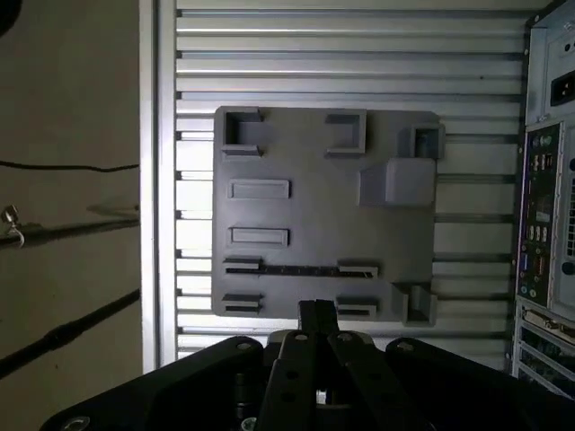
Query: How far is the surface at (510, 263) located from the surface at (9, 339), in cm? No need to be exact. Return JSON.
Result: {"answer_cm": 150}
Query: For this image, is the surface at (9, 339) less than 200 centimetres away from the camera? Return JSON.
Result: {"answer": true}
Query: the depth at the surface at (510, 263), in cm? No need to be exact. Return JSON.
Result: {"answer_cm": 35}
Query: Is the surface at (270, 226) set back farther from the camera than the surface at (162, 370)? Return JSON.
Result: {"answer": true}
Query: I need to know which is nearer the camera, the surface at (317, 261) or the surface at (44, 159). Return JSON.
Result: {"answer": "surface at (317, 261)"}
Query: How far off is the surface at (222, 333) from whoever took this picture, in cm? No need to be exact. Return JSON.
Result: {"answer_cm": 36}
